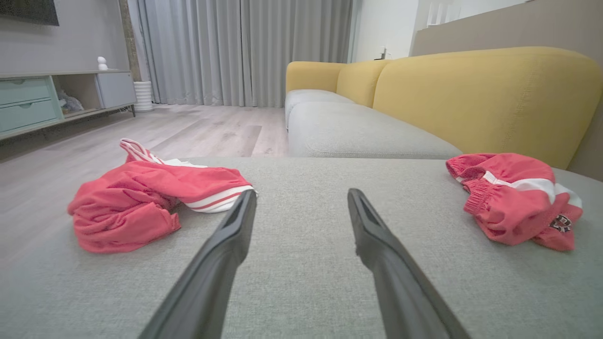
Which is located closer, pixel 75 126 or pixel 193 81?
pixel 75 126

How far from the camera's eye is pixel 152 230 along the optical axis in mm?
241

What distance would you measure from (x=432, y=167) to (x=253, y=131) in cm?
198.5

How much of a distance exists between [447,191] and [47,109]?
8.096ft

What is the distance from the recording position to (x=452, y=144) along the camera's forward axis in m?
0.882

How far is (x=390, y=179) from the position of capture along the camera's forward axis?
39.8 centimetres

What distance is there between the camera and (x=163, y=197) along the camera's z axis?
0.908ft

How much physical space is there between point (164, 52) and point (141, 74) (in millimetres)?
599

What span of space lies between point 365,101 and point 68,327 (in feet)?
6.332

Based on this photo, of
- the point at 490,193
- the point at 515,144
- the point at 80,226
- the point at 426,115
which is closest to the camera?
the point at 80,226

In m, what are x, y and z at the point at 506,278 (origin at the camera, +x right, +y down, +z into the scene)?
(0.207, 0.101, 0.223)

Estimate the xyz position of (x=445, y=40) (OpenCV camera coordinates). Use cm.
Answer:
(88.7, -86.2, 138.0)

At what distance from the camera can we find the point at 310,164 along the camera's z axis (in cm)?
46.4

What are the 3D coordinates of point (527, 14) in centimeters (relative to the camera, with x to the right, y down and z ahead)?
(92.0, -67.3, 86.8)

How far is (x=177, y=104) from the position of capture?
3592 millimetres

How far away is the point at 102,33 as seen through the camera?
2447 millimetres

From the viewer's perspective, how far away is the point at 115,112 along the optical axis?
273.6 centimetres

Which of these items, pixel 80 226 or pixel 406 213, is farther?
pixel 406 213

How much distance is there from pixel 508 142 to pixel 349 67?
6.583 feet

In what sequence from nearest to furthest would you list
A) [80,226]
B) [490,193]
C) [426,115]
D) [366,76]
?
[80,226] < [490,193] < [426,115] < [366,76]

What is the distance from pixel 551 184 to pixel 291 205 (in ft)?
1.027

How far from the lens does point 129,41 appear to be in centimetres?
265.5

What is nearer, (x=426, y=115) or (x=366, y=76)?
(x=426, y=115)
